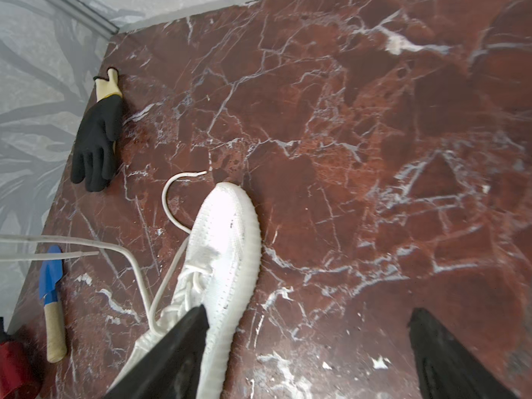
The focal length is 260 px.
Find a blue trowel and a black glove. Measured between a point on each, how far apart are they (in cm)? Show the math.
Blue trowel: pixel (50, 272), depth: about 48.1 cm
Black glove: pixel (94, 153), depth: about 47.3 cm
Gap across the image: about 22.5 cm
Depth gap = 48.1 - 47.3 = 0.8 cm
Straight-line distance = sqrt(gap across the image^2 + depth gap^2) = sqrt(22.5^2 + 0.8^2) = 22.5 cm
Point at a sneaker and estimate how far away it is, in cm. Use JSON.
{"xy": [218, 275], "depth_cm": 27.6}
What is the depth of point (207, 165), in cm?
37.1
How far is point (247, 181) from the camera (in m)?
0.331
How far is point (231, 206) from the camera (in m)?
0.295
